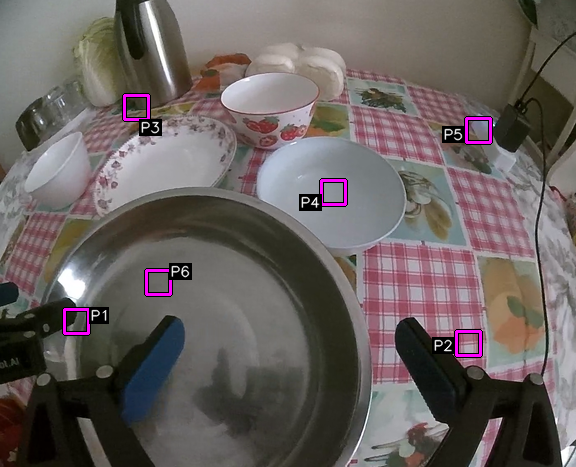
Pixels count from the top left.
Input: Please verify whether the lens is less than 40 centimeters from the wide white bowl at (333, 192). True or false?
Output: true
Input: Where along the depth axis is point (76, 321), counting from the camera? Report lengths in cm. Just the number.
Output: 13.9
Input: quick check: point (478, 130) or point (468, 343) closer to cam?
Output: point (468, 343)
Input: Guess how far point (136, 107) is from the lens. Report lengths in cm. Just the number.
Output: 40.1
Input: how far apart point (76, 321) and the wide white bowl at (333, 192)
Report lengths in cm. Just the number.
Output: 24.5
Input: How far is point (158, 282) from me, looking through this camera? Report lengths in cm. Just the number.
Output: 16.9
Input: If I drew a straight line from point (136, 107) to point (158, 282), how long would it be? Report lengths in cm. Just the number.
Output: 43.1
